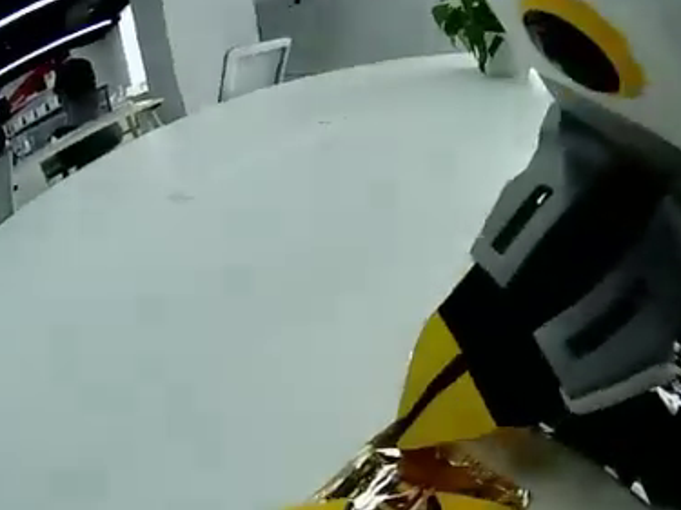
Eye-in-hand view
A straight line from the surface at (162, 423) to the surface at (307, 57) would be 348.0cm long.
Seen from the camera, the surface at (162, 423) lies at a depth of 15.4cm.
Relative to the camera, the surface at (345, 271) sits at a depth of 23.0cm.
